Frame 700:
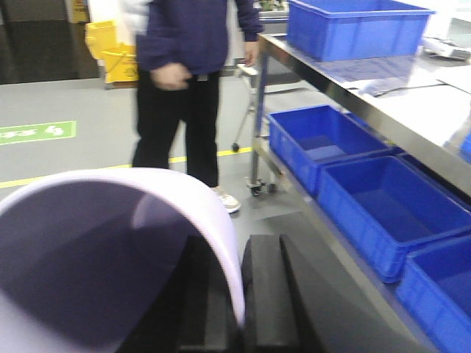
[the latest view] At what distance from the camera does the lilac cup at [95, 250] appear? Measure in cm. 16.0
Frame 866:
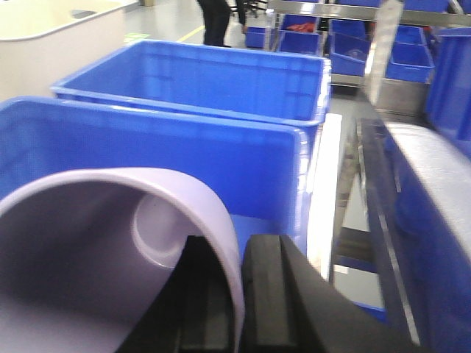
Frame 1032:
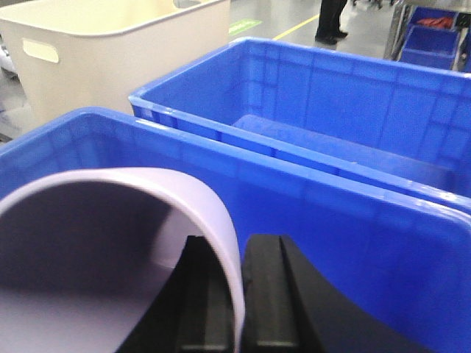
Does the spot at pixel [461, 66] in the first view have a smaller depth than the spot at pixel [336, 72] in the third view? No.
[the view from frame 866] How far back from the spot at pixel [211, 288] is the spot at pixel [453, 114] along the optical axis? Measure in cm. 48.9
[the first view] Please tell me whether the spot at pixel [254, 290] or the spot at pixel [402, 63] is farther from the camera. spot at pixel [402, 63]
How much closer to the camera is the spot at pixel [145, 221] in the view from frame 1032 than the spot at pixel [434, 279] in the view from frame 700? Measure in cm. 89.3
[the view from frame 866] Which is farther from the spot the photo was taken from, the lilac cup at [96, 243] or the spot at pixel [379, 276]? spot at pixel [379, 276]
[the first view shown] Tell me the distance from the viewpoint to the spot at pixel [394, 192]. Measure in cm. 141.7
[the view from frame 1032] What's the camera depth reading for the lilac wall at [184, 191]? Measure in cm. 10.8
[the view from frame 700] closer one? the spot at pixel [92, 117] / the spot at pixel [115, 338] spot at pixel [115, 338]
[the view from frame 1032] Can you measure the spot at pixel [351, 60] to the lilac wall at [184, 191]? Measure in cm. 55.2
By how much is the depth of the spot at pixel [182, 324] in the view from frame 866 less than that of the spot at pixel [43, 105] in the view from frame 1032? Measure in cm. 51.2
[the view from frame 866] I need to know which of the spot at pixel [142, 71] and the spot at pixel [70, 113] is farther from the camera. spot at pixel [142, 71]
